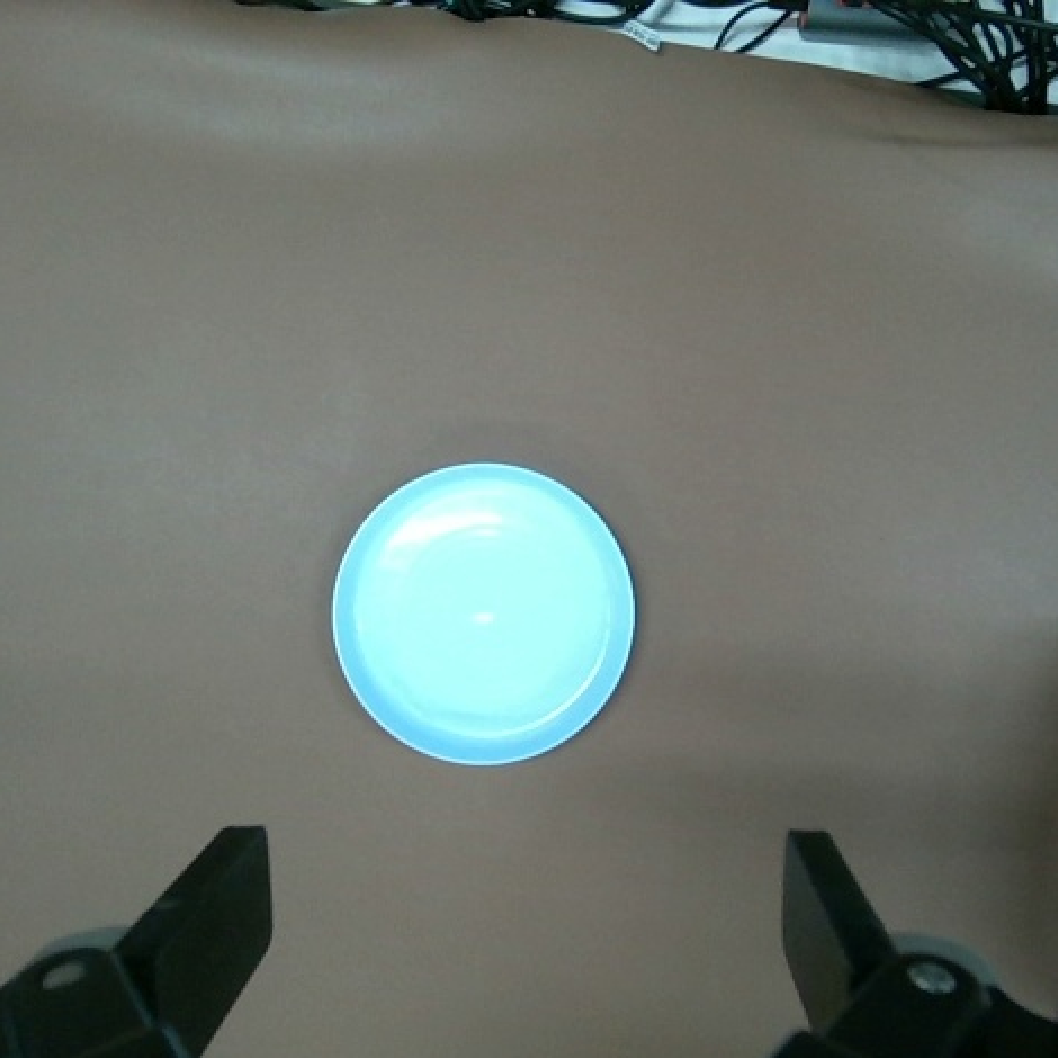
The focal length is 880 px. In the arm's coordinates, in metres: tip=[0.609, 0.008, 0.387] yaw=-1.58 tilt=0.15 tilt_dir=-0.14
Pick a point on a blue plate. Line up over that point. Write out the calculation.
Blue plate: pixel (480, 586)
Spot straight below the gripper: (554, 689)
Offset right in the image ≈ -0.046 m
Offset up in the image ≈ 0.066 m
Image right, in the arm's axes = (cos(yaw), sin(yaw)) = (cos(-1.58), sin(-1.58)) = (-0.009, -1.000)
Image up, in the arm's axes = (-sin(yaw), cos(yaw)) = (1.000, -0.009)
Move = offset right * image right + offset up * image up = -0.046 * (-0.009, -1.000) + 0.066 * (1.000, -0.009) = (0.066, 0.045) m
Target = tip + move = (0.609, 0.008) + (0.066, 0.045) = (0.675, 0.053) m
Distance to move = sqrt(0.066^2 + 0.045^2) = 0.080 m
Already lined up (within 0.02 m)? 0.080 >= 0.02, so no
